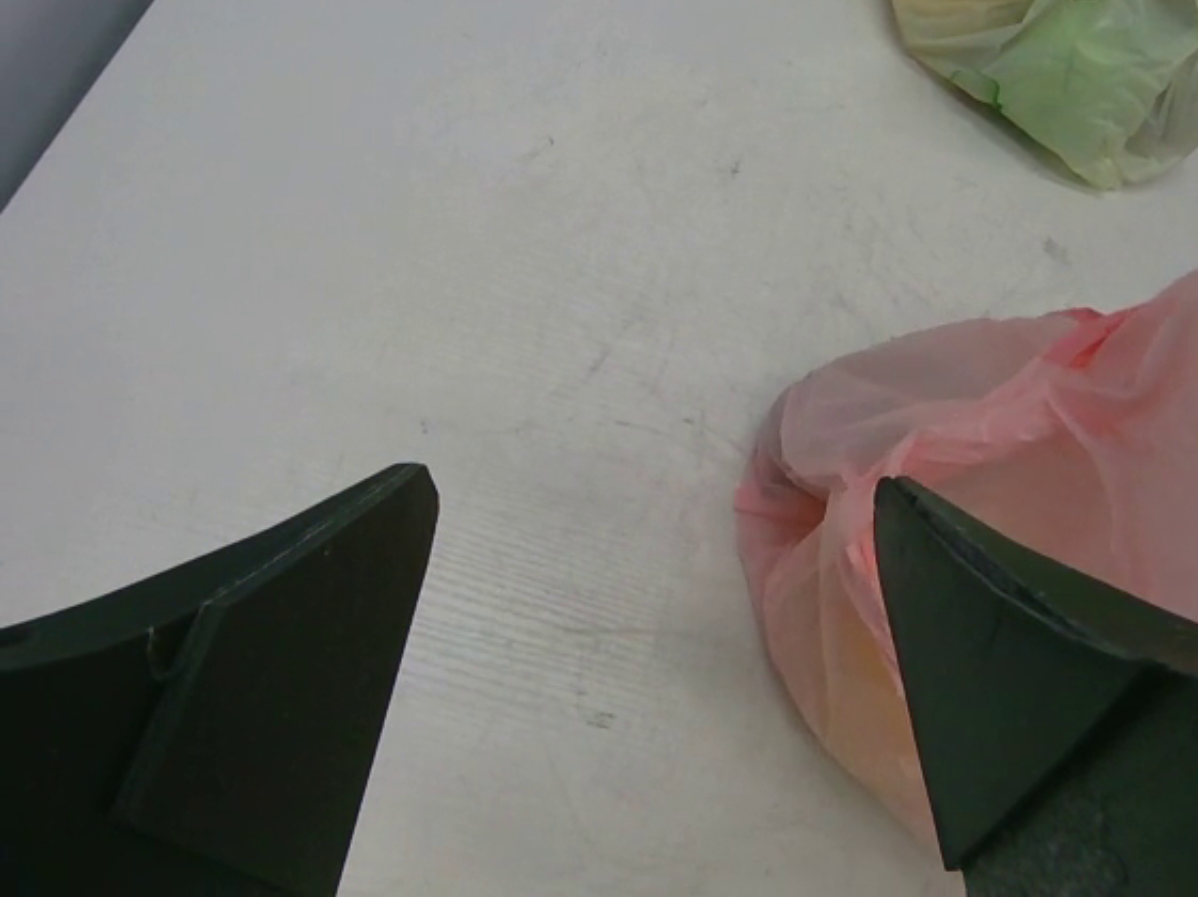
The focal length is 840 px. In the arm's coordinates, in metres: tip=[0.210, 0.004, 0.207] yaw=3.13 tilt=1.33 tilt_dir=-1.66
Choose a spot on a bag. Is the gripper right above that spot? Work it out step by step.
Bag: pixel (1083, 1)
Going straight down, the gripper lands at: (534, 645)
Gap right in the image ≈ 0.255 m
Gap up in the image ≈ 0.332 m
Image right, in the arm's axes = (cos(yaw), sin(yaw)) = (cos(3.13), sin(3.13)) = (-1.000, 0.012)
Image up, in the arm's axes = (-sin(yaw), cos(yaw)) = (-0.012, -1.000)
Move = gap right × image right + gap up × image up = 0.255 × (-1.000, 0.012) + 0.332 × (-0.012, -1.000) = (-0.259, -0.329) m
New position = tip + move = (0.210, 0.004) + (-0.259, -0.329) = (-0.049, -0.325) m
Distance to move = √((-0.259)² + (-0.329)²) = 0.419 m
Lined up (within 0.02 m)? 0.419 ≥ 0.02, so no
